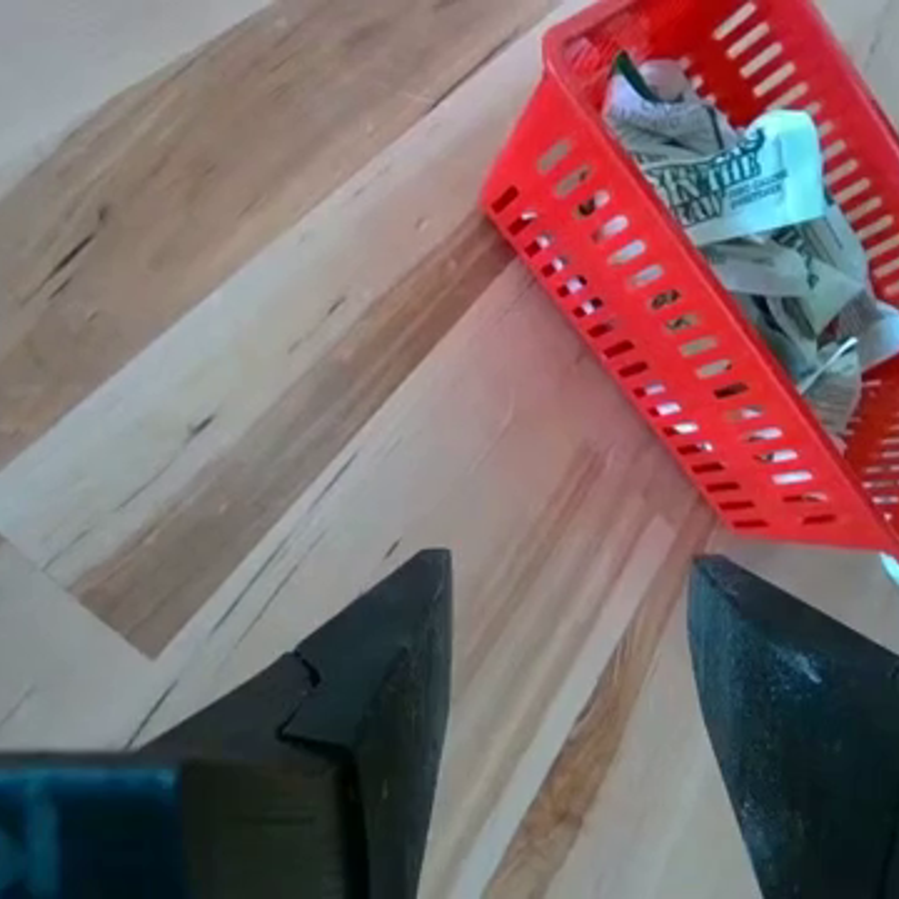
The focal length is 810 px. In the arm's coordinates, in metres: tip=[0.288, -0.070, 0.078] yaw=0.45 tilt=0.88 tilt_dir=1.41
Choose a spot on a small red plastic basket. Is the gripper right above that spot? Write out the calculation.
Small red plastic basket: pixel (578, 211)
Where the gripper would land: (340, 649)
Gap right in the picture ≈ 0.035 m
Gap up in the picture ≈ 0.101 m
Picture right, in the arm's axes = (cos(yaw), sin(yaw)) = (cos(0.45), sin(0.45)) = (0.900, 0.435)
Picture up, in the arm's axes = (-sin(yaw), cos(yaw)) = (-0.435, 0.900)
Move = gap right * picture right + gap up * picture up = 0.035 * (0.900, 0.435) + 0.101 * (-0.435, 0.900) = (-0.012, 0.106) m
Goal = tip + move = (0.288, -0.070) + (-0.012, 0.106) = (0.276, 0.036) m
Length of the move = sqrt((-0.012)^2 + 0.106^2) = 0.107 m
Lined up (within 0.02 m)? 0.107 >= 0.02, so no
